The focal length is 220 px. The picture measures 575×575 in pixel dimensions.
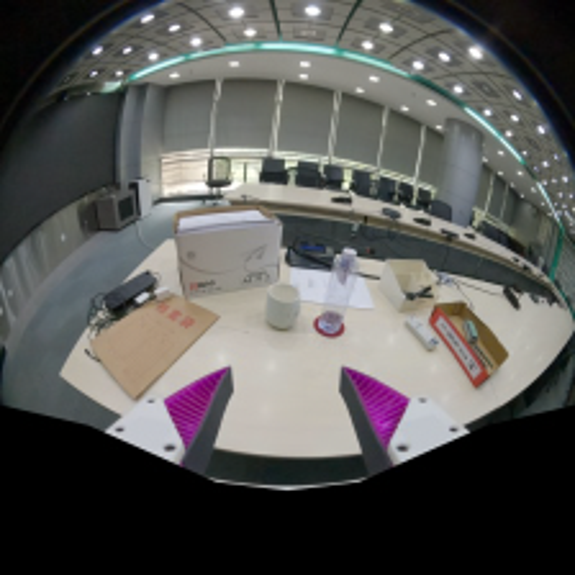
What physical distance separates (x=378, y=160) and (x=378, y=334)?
581.9 centimetres

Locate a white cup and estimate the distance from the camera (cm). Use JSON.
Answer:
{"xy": [283, 306], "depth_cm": 55.0}

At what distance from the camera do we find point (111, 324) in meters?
0.501

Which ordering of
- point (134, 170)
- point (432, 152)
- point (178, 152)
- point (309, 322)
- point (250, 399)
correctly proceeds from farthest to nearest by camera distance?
point (432, 152) → point (178, 152) → point (134, 170) → point (309, 322) → point (250, 399)

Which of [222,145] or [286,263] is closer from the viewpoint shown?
[286,263]

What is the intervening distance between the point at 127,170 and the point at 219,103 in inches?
99.01

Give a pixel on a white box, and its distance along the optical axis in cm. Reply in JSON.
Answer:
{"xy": [227, 250], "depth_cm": 61.7}

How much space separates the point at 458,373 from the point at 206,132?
18.484 ft

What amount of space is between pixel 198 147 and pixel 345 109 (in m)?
3.609

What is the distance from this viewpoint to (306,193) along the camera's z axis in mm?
2294

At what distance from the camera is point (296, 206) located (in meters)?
1.871

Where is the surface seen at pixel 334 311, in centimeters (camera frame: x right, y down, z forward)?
(11.6, 6.5, 55.7)

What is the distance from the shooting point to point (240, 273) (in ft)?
2.233

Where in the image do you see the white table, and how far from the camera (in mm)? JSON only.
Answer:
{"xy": [257, 360], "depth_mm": 505}

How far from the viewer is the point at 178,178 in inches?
174.78

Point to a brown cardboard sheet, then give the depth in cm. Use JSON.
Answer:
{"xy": [155, 340], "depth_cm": 49.5}

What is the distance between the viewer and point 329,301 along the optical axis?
1.803 ft

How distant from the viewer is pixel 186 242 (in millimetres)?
549

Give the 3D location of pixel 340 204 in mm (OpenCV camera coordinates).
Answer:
(486, -780, 1994)

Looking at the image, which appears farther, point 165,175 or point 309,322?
point 165,175

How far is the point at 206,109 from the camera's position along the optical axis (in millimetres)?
3581
